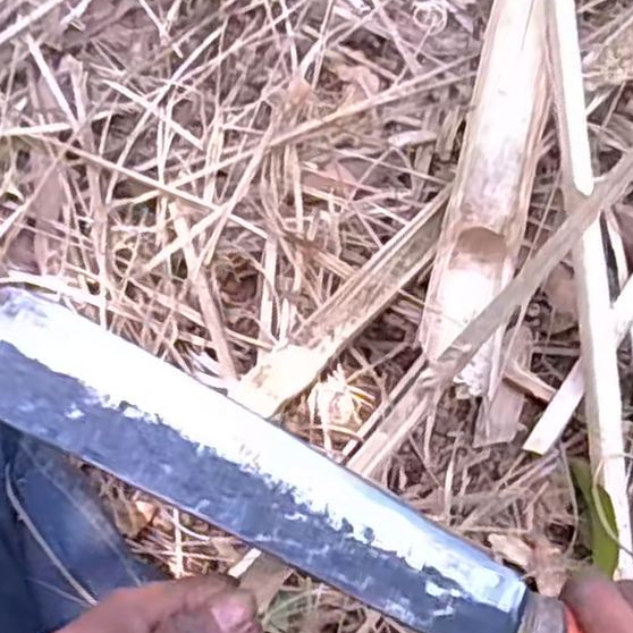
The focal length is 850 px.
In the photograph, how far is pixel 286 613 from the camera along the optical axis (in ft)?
1.80

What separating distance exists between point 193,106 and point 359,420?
0.30 m

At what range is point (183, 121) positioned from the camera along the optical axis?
0.71 meters

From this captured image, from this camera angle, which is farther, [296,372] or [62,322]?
[296,372]

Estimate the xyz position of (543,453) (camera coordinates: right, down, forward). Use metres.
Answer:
(0.164, 0.098, 0.604)

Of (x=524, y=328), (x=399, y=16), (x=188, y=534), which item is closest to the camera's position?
(x=188, y=534)

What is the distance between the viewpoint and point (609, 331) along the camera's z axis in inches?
23.93

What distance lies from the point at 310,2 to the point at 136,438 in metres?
0.56

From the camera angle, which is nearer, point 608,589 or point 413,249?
point 608,589

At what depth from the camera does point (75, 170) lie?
0.69 m

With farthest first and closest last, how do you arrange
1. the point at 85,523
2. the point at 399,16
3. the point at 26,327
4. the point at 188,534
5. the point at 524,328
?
the point at 399,16 > the point at 524,328 > the point at 188,534 > the point at 85,523 > the point at 26,327

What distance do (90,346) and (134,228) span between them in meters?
0.36

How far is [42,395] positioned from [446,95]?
20.15 inches

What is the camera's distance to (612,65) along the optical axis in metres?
0.70

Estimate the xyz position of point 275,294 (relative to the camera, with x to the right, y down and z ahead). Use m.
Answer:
(-0.031, -0.017, 0.647)

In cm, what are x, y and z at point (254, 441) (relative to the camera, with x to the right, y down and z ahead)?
(-2.3, 4.7, 31.8)

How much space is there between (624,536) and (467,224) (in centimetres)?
24.0

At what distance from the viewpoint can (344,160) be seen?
0.70m

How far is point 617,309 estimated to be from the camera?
0.62 metres

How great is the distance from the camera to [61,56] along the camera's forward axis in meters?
0.73

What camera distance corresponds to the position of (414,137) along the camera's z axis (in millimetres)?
691

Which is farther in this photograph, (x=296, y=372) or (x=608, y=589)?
(x=296, y=372)

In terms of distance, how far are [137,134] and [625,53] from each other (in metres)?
0.41
